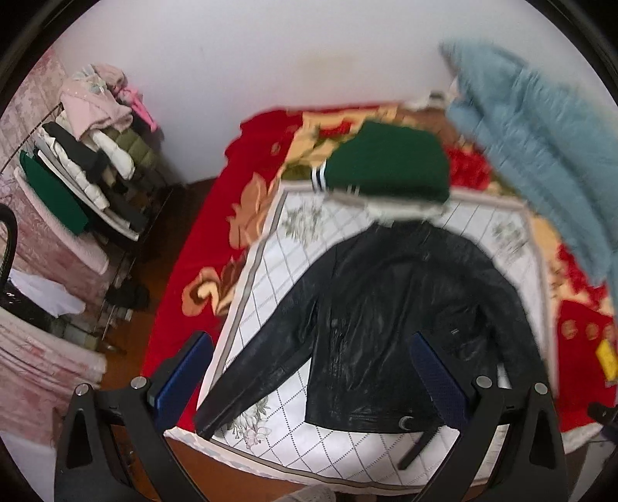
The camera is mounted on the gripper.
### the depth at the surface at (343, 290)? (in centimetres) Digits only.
49.8

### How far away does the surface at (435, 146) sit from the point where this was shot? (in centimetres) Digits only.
48.7

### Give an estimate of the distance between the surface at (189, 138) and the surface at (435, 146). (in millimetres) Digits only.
1398

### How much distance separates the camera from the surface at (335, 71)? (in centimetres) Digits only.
80.4

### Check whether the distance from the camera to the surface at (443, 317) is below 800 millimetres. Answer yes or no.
yes

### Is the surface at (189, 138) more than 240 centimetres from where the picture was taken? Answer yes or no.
no

